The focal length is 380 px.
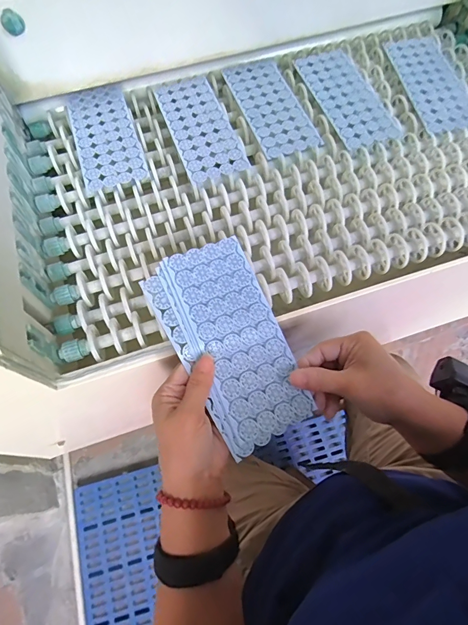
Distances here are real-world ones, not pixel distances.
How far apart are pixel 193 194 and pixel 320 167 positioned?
17.3 centimetres

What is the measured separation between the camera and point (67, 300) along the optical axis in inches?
16.63

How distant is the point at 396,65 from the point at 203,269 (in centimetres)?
46.0

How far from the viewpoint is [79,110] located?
0.527 metres

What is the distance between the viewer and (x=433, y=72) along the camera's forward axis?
21.43 inches

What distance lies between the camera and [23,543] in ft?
3.632

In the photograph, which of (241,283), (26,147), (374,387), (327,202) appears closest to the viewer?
(374,387)

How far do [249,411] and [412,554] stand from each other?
153 millimetres

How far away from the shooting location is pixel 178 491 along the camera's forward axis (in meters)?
0.312

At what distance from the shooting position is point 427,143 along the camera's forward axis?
1.642 ft

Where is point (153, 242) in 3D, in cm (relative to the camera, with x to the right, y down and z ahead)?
(-9.5, -8.3, 44.8)

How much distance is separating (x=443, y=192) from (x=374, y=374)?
288 mm

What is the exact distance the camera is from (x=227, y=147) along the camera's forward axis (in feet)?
1.614

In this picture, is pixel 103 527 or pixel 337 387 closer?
pixel 337 387

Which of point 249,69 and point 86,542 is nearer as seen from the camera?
point 249,69

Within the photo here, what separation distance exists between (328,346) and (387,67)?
47.5 centimetres

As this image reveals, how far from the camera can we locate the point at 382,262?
0.435 m

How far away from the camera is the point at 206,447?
12.15 inches

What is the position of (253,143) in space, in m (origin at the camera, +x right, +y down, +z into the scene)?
(0.026, -0.232, 0.518)

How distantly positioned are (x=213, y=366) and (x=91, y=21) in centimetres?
44.9

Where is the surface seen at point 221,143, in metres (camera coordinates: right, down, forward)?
(-0.016, -0.221, 0.494)

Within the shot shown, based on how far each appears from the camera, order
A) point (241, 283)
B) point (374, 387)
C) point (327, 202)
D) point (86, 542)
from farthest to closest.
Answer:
1. point (86, 542)
2. point (327, 202)
3. point (241, 283)
4. point (374, 387)

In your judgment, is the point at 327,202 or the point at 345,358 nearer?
the point at 345,358
